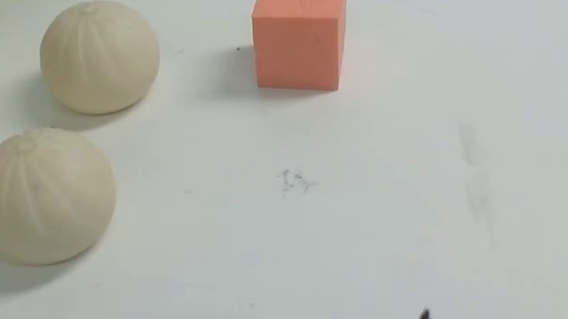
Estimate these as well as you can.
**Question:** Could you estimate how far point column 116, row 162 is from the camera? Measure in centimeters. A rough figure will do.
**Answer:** About 33 cm from the camera.

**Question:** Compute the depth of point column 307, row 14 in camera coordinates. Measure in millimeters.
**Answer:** 330 mm.

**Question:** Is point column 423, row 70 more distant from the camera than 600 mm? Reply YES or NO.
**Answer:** NO

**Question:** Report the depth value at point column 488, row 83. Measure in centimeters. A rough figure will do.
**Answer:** Looks like 35 cm.

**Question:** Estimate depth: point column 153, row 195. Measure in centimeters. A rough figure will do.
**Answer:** Somewhere near 31 cm.

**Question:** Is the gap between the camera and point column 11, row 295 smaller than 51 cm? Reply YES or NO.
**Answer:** YES

